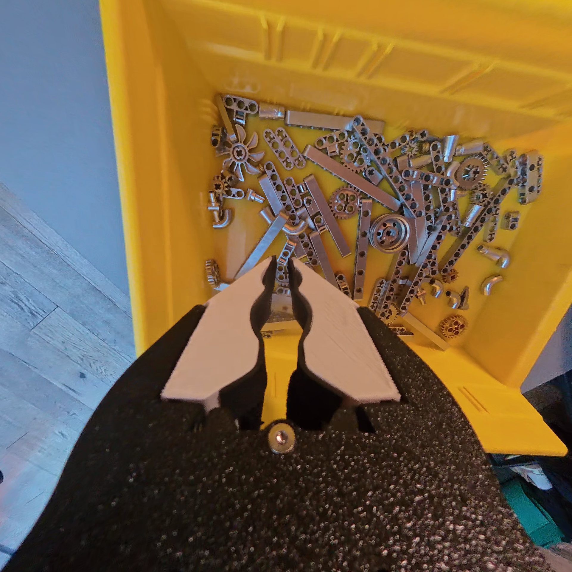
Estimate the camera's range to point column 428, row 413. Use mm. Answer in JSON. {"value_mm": 61}
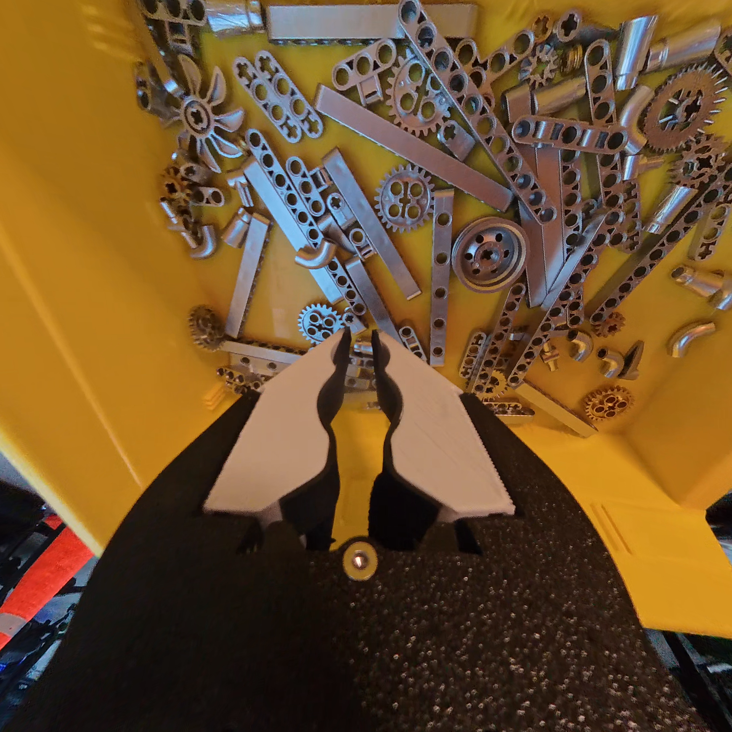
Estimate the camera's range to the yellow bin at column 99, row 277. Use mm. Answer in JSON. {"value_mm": 109}
